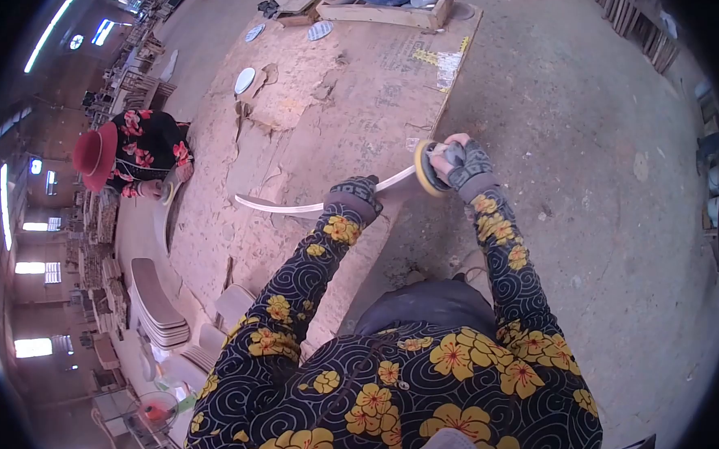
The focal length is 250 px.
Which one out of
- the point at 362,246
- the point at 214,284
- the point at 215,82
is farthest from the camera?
the point at 215,82

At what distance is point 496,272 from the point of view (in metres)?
0.367

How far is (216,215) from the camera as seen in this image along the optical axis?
0.885 meters

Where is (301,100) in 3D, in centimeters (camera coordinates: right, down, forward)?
(-19.7, -42.7, 76.7)

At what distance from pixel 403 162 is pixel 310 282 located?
40.8 centimetres

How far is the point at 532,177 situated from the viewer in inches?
45.63

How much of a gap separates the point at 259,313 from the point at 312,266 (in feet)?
0.390

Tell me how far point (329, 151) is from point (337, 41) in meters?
0.456

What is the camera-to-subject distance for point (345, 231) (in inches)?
17.40

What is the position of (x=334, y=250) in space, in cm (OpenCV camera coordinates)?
(-4.2, 4.5, 43.0)

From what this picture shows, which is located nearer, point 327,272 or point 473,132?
point 327,272

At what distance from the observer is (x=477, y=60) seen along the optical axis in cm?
125.1

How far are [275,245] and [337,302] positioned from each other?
276 millimetres

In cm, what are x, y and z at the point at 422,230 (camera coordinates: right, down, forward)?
(35.9, 3.5, 139.1)

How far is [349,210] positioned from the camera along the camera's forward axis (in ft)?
1.491

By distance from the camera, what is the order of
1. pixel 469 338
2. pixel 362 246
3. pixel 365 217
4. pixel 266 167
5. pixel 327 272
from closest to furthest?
1. pixel 469 338
2. pixel 327 272
3. pixel 365 217
4. pixel 362 246
5. pixel 266 167

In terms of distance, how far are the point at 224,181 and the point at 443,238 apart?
1141 millimetres

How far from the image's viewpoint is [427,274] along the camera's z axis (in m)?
1.361

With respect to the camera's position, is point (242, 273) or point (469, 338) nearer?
point (469, 338)

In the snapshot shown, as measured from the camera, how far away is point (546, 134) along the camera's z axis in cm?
112.0

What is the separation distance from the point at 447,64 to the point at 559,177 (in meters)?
1.042

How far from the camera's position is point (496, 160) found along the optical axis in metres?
1.246

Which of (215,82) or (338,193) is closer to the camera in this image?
(338,193)
